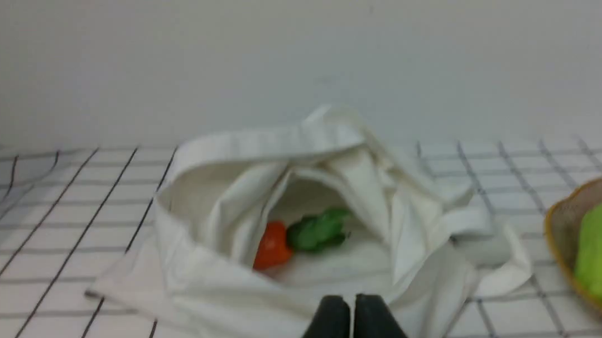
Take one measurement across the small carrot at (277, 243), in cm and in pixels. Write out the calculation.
True size ≈ 3.7 cm
Opposite edges: (270, 268), (283, 224)
Size in the image = √((283 − 270)² + (268 − 224)²) = 46 px
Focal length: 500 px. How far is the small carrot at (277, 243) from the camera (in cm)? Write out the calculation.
Depth = focal length × true size / size in the image = 500 × 3.7 / 46 = 40.2 cm
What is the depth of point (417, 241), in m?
0.367
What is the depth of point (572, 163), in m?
0.559
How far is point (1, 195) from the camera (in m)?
0.511
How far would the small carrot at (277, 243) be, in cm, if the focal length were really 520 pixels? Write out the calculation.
Depth = focal length × true size / size in the image = 520 × 3.7 / 46 = 41.8 cm
